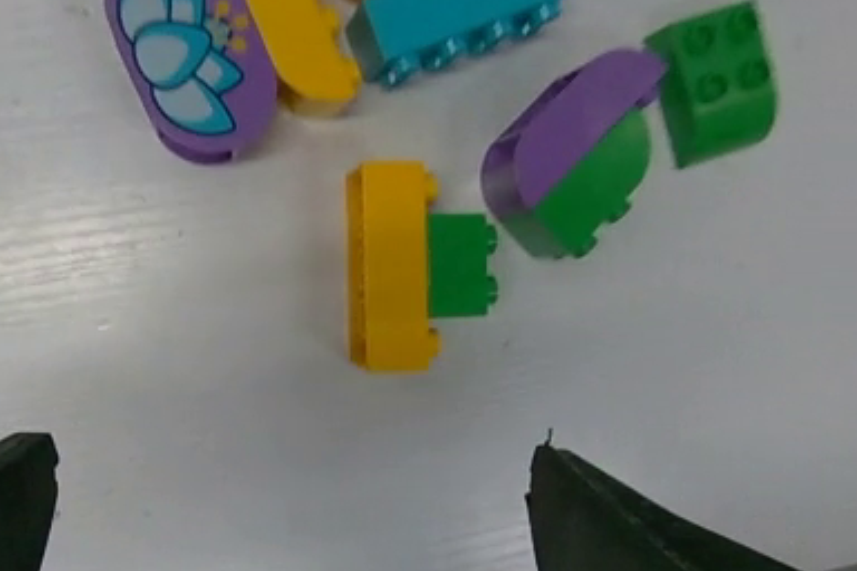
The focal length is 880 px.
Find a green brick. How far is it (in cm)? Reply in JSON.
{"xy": [719, 94], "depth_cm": 28.5}
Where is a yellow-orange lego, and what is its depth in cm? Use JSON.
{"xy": [318, 76], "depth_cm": 25.5}
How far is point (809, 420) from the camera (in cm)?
32.4
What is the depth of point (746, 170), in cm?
31.1
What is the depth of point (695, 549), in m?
0.10
